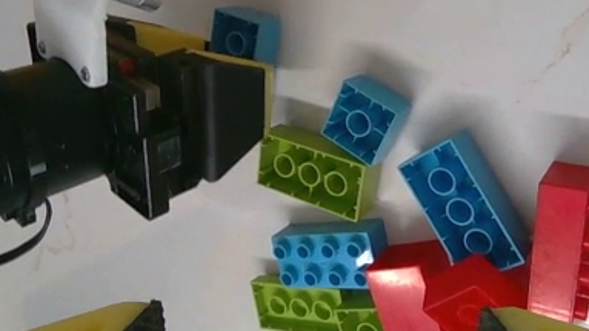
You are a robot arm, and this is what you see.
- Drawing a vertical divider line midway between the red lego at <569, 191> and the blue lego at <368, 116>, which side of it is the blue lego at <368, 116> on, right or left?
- left
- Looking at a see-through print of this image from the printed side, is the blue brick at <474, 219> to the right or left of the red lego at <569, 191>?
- left
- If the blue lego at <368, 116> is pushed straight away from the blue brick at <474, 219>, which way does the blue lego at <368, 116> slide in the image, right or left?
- left
